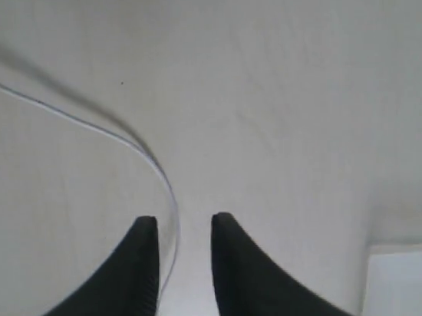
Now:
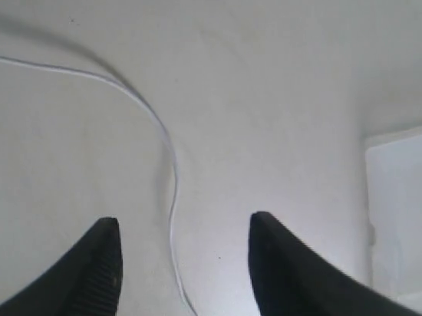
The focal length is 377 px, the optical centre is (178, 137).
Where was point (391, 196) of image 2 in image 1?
[386, 305]
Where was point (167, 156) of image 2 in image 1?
[177, 227]
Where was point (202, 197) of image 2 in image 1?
[202, 274]
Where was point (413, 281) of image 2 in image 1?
out of view
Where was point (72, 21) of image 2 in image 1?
[118, 88]
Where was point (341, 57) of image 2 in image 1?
[360, 167]
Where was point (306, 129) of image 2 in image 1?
[316, 226]
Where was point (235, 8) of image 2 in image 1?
[271, 105]
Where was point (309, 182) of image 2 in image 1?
[310, 277]
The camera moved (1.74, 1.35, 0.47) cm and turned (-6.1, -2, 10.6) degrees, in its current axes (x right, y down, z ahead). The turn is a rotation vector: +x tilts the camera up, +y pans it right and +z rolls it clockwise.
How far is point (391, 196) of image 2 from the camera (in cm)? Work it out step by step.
Same point in image 1: (386, 305)
Lens distortion: small
Without the rotation = (386, 305) rotated by (6.1, 2, -10.6) degrees = (419, 221)
Parallax in x = 419 - 391 = 28 px
Pixels from centre = 419 - 178 = 241 px
Depth = (focal length * move right - pixels from centre * move ahead) / parallax = (377 * 1.74 - 241 * 0.47) / 28 = (655.98 - 113.27) / 28 = 542.71 / 28 = 19.4 cm
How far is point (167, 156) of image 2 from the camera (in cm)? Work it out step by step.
Same point in image 1: (177, 227)
Lens distortion: small
Without the rotation = (177, 227) rotated by (6.1, 2, -10.6) degrees = (203, 183)
Parallax in x = 203 - 167 = 36 px
Pixels from centre = 203 - 178 = 25 px
Depth = (focal length * move right - pixels from centre * move ahead) / parallax = (377 * 1.74 - 25 * 0.47) / 36 = (655.98 - 11.75) / 36 = 644.23 / 36 = 17.9 cm
